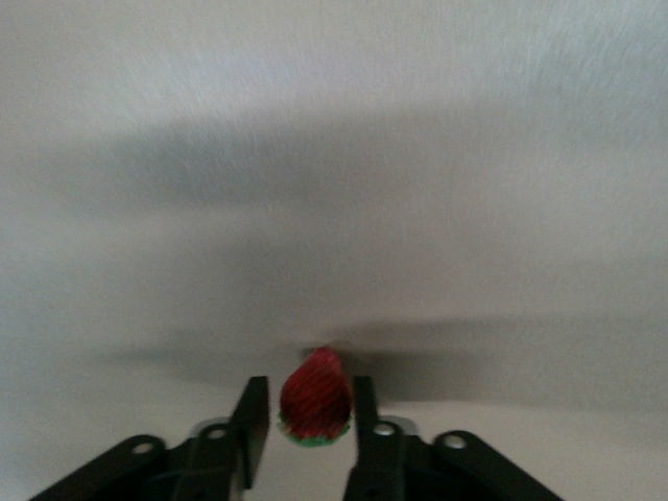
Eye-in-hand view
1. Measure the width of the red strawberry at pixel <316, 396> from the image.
1.0 in
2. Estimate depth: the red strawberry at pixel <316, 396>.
5.5 in
